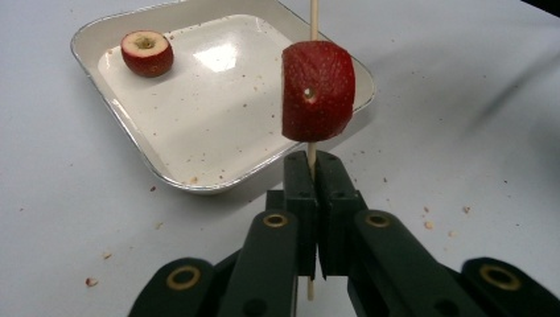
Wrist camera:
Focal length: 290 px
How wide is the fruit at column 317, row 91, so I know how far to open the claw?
0.021 m.

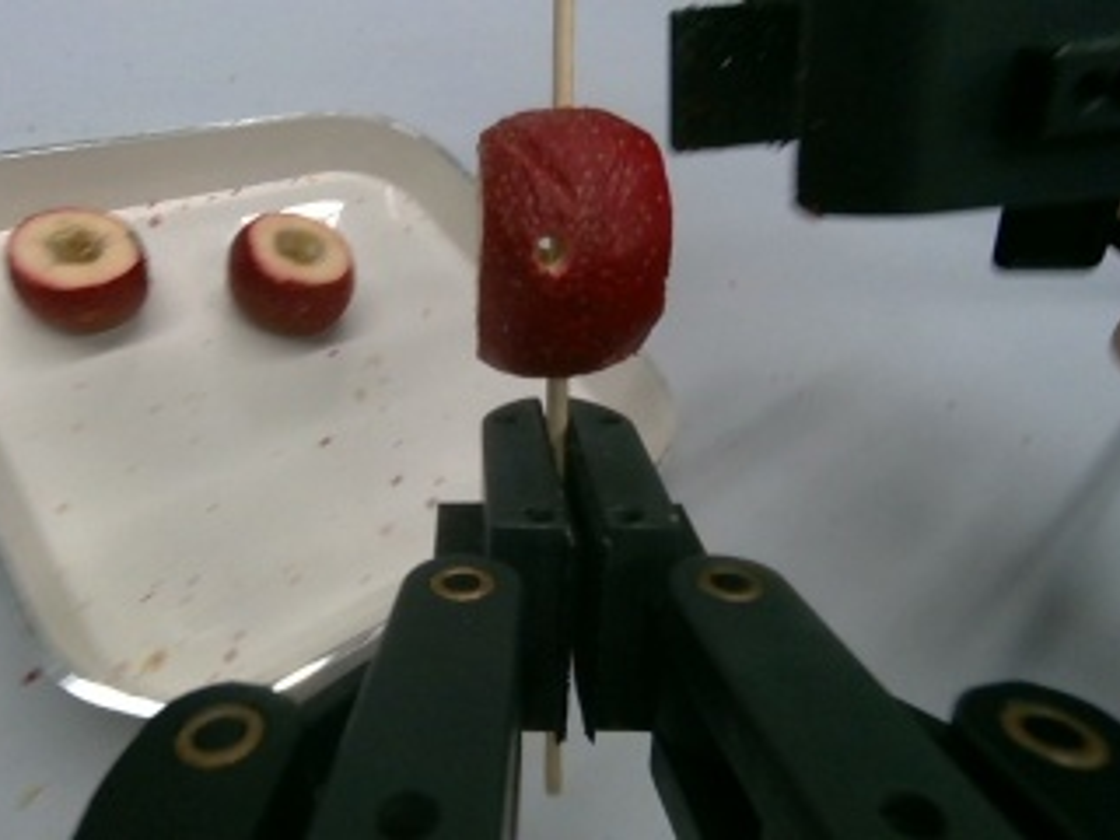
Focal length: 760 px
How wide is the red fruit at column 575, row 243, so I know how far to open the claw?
0.020 m.

